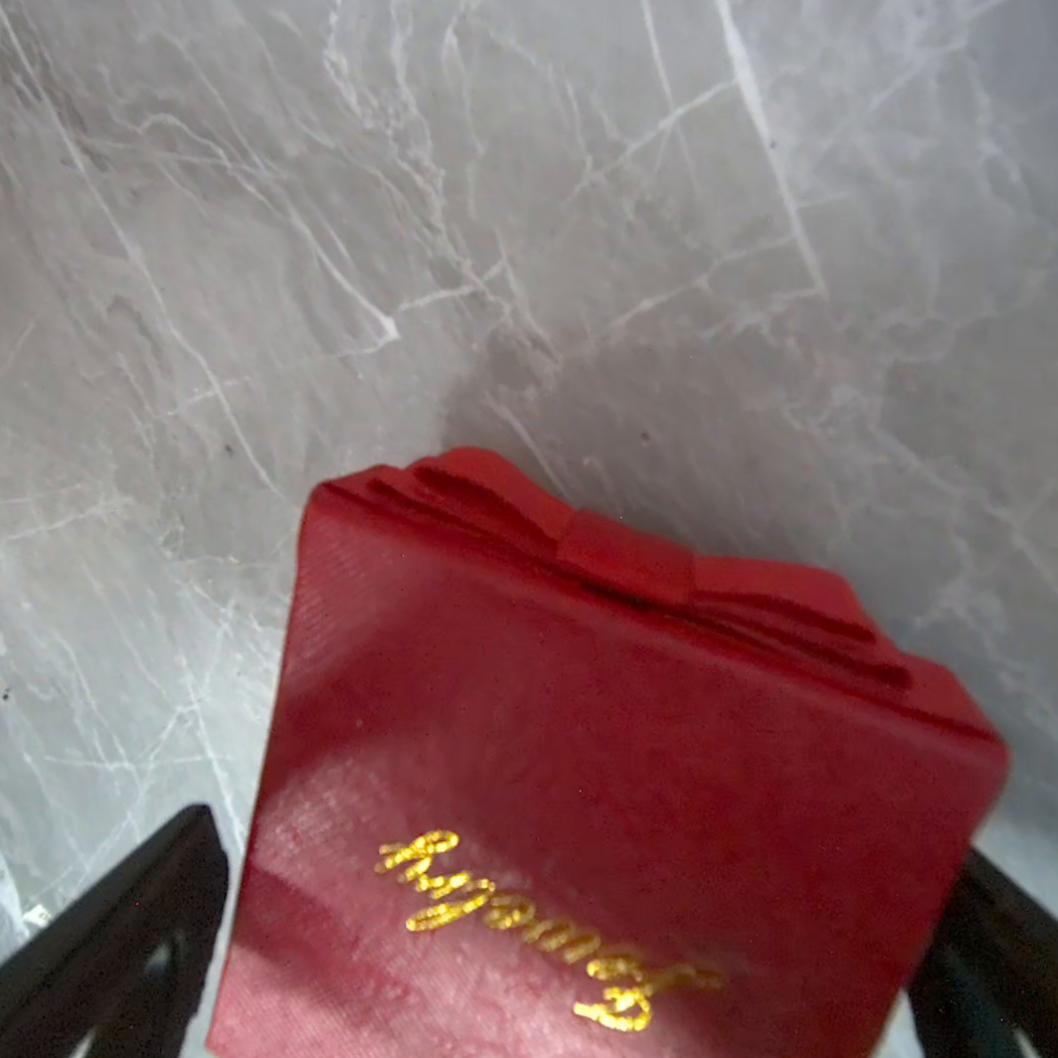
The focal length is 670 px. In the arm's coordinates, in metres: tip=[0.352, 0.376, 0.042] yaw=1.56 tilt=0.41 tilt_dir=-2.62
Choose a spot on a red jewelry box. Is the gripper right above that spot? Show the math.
Red jewelry box: pixel (620, 807)
Spot straight below the gripper: (555, 841)
Offset right in the picture ≈ 0.011 m
Offset up in the picture ≈ 0.016 m
Picture right, in the arm's axes = (cos(yaw), sin(yaw)) = (cos(1.56), sin(1.56)) = (0.011, 1.000)
Picture up, in the arm's axes = (-sin(yaw), cos(yaw)) = (-1.000, 0.011)
Move = offset right × picture right + offset up × picture up = 0.011 × (0.011, 1.000) + 0.016 × (-1.000, 0.011) = (-0.016, 0.011) m
New position = tip + move = (0.352, 0.376) + (-0.016, 0.011) = (0.336, 0.387) m
Length of the move = √((-0.016)² + 0.011²) = 0.019 m
Lined up (within 0.02 m)? 0.019 < 0.02, so yes
